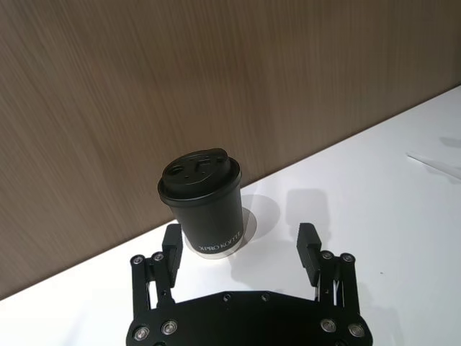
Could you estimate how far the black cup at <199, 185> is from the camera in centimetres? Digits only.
26.5
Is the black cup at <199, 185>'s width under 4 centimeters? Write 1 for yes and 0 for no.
0
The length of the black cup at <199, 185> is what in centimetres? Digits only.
11.5
